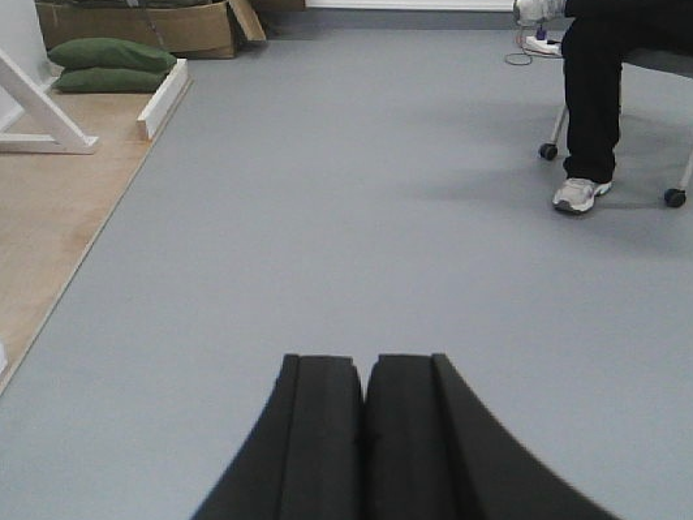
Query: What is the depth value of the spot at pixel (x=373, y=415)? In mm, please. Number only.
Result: 121
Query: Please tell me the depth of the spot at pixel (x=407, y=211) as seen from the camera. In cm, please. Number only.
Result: 193.4
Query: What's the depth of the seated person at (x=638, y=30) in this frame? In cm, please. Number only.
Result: 173.2
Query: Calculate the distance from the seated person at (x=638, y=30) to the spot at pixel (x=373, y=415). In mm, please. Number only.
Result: 1911
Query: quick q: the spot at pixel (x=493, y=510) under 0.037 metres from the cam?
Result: no
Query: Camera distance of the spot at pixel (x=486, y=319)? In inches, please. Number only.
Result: 60.2
